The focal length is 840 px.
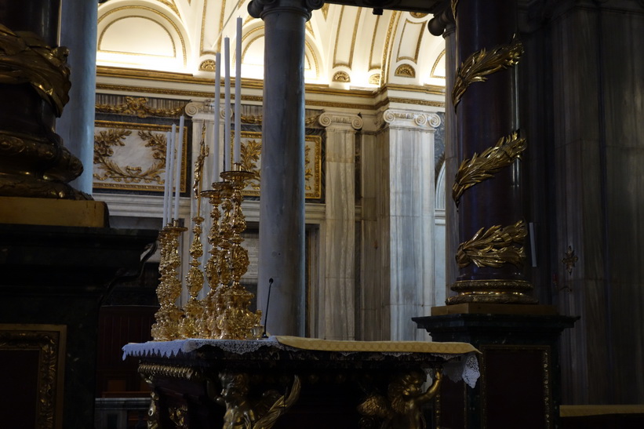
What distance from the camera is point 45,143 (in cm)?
309

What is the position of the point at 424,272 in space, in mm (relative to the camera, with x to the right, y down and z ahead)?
(1842, 1040, 15055)

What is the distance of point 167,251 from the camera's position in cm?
632

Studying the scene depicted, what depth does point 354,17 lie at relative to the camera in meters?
15.4

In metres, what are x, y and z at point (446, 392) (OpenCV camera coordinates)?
(0.99, 1.41, 6.66)

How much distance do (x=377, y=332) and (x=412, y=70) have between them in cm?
478

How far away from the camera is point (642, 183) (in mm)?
9258

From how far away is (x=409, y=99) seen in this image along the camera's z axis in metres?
15.2

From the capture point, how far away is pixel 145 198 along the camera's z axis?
14133 mm

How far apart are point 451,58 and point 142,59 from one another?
6294 millimetres

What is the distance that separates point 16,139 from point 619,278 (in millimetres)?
7376

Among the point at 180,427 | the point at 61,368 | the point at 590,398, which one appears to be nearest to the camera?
the point at 61,368

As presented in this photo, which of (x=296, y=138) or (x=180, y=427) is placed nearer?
(x=180, y=427)

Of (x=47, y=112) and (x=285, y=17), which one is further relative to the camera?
(x=285, y=17)

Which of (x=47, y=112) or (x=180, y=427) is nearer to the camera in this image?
(x=47, y=112)

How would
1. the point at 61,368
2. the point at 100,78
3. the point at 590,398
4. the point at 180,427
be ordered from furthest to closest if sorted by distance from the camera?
1. the point at 100,78
2. the point at 590,398
3. the point at 180,427
4. the point at 61,368

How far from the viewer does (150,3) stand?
579 inches

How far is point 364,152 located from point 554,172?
20.0 feet

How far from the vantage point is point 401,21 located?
15.3 m

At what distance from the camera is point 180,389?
4.88 metres

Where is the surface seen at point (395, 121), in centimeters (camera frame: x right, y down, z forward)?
(132, -166, 1505)

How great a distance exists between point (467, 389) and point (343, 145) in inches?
370

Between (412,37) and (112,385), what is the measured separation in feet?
26.2
